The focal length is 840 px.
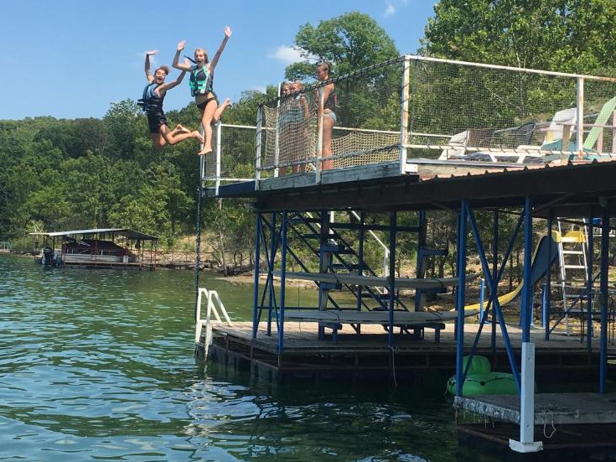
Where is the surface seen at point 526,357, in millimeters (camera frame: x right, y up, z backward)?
(2729, -1576, -10554)

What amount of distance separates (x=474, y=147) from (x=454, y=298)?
24.9m

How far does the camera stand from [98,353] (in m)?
21.1

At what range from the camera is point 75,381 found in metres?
16.9

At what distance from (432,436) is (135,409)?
5059 mm

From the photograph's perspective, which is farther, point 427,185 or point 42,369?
point 42,369

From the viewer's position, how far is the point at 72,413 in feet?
45.8

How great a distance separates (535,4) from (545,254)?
103 feet

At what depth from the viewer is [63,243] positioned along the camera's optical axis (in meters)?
72.6

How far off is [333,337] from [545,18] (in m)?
31.2

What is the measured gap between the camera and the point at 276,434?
43.2 ft

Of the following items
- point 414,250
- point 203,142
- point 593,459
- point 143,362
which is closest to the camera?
point 593,459

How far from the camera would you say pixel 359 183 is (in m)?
13.2

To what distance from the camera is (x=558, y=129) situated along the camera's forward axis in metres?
13.2

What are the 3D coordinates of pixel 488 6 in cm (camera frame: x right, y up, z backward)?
(984, 1227, -4541)

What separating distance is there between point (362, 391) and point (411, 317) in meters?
2.14

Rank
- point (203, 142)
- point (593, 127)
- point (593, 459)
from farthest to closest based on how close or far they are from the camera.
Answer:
point (203, 142), point (593, 127), point (593, 459)

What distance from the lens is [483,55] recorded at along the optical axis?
42.5 metres

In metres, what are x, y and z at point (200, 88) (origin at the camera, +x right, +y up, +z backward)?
(-2.08, 2.77, -16.13)

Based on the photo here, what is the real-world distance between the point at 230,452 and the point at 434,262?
30884 mm

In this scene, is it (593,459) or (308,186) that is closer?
(593,459)

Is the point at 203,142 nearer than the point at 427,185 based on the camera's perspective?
No

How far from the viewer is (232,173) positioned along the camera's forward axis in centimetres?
1983
